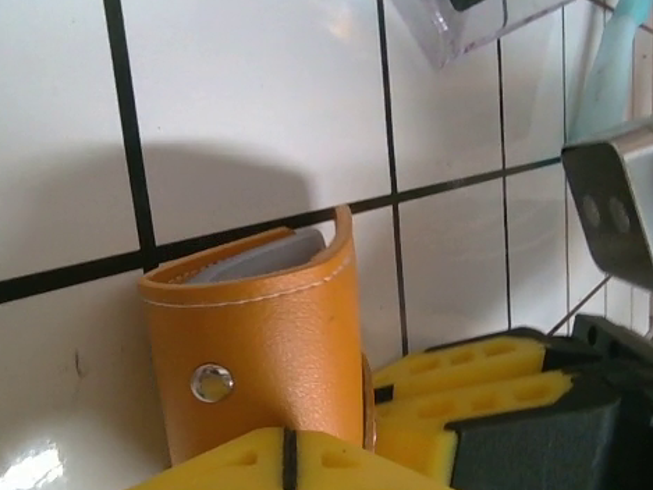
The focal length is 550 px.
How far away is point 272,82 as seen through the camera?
142 mm

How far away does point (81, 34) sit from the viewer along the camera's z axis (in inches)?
3.98

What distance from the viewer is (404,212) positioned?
197mm

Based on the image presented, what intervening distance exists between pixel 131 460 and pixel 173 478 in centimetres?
4.6

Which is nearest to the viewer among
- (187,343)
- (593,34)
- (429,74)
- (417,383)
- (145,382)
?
(187,343)

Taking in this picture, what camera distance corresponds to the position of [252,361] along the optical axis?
8.8 centimetres

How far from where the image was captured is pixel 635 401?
5.03 inches

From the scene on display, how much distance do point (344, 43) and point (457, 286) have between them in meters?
0.113

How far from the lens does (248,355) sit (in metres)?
0.087

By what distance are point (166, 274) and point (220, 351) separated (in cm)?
2.7

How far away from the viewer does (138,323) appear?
0.369 ft

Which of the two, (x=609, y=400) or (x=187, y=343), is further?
(x=609, y=400)

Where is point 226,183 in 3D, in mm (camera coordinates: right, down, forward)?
(-24, -15, 131)

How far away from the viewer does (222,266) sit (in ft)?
0.372

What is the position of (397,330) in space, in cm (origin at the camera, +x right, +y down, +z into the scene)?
(2.5, 3.0, 19.5)

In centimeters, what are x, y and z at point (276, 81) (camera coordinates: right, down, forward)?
(-1.3, -4.2, 14.3)

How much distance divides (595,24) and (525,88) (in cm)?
14.4

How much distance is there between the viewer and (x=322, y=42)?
0.519ft

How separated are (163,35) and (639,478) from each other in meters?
0.146

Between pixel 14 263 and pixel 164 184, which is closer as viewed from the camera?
pixel 14 263

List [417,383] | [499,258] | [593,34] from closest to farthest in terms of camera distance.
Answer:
[417,383] → [499,258] → [593,34]
